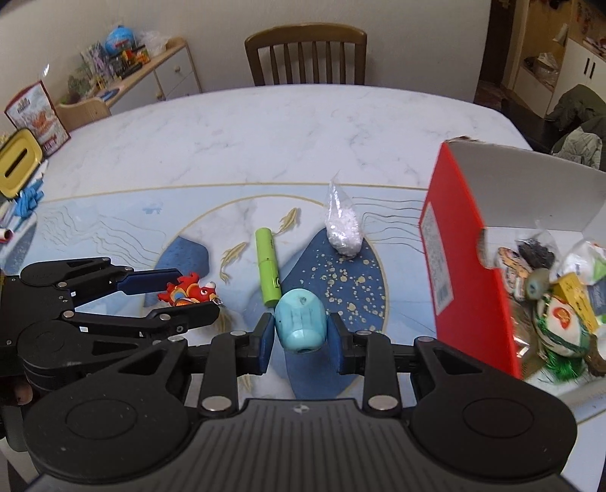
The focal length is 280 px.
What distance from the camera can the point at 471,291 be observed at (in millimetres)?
161

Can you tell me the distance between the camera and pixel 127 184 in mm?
389

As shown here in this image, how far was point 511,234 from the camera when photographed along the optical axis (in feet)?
0.871

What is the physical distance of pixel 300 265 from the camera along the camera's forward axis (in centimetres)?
27.6

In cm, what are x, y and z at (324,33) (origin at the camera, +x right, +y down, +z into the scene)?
(8.7, -80.0, 80.4)

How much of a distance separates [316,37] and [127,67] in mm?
725

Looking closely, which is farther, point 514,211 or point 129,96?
point 129,96

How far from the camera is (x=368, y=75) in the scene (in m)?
1.028

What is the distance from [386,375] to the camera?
0.224 ft

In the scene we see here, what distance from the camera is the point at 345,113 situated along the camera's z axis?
42.4 cm

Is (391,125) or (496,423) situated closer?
(496,423)

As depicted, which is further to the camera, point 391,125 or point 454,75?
point 454,75

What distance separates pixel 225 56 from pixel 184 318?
1.237 metres

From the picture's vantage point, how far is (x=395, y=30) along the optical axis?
2.705 feet

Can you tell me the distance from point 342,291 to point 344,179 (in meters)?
0.149

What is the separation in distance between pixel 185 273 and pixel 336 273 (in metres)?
0.156

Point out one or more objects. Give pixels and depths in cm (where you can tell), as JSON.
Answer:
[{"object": "open red box", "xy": [466, 265], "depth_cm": 17.1}, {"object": "light-blue egg-shaped toy", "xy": [301, 322], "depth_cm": 13.8}, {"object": "round marble table", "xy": [265, 133], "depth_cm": 41.1}, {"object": "green tube", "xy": [268, 271], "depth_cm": 25.6}, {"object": "keychain", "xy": [189, 291], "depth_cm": 21.0}, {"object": "yellow tissue box", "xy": [17, 163]}]

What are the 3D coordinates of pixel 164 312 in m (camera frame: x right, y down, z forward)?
(-0.087, 0.039, 0.164)
